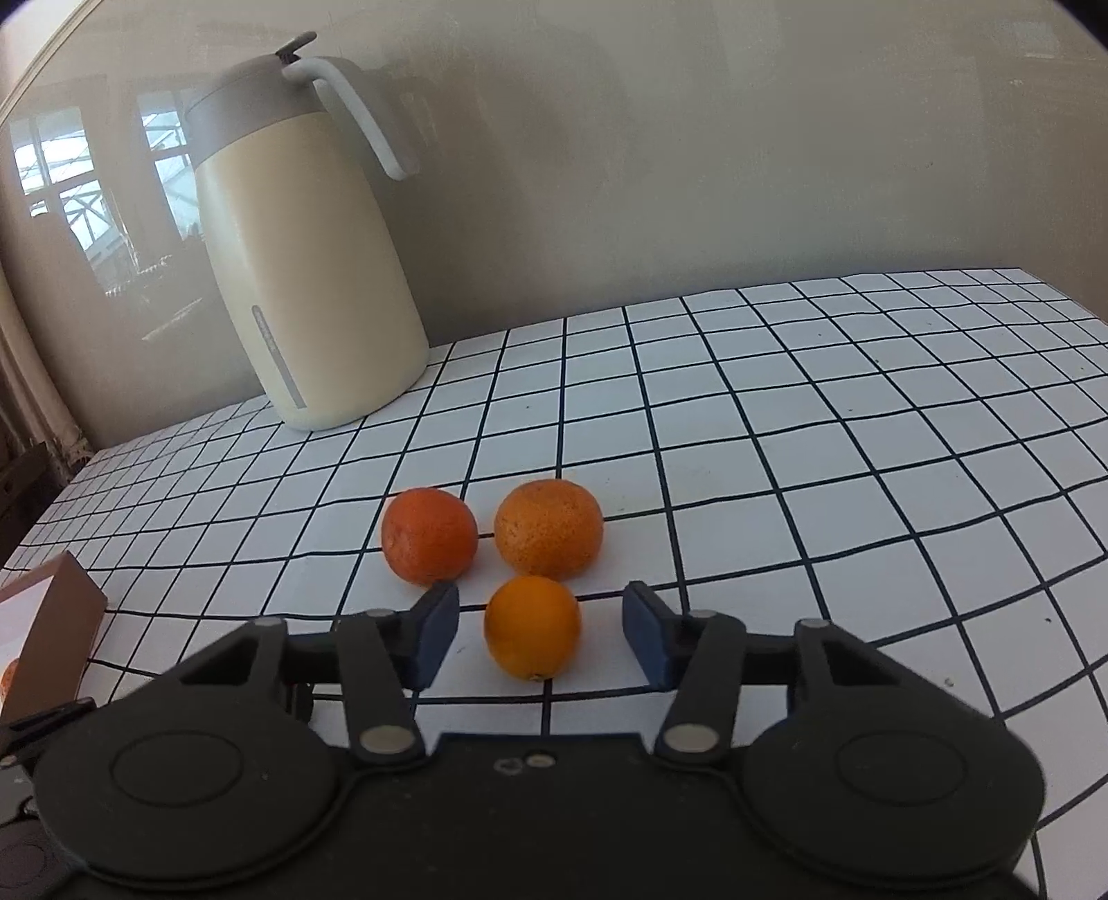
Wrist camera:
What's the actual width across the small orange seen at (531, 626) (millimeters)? 29
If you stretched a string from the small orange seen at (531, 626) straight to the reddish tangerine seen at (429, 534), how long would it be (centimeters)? 5.9
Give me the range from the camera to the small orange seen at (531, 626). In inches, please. 5.7
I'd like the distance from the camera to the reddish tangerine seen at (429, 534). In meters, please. 0.185
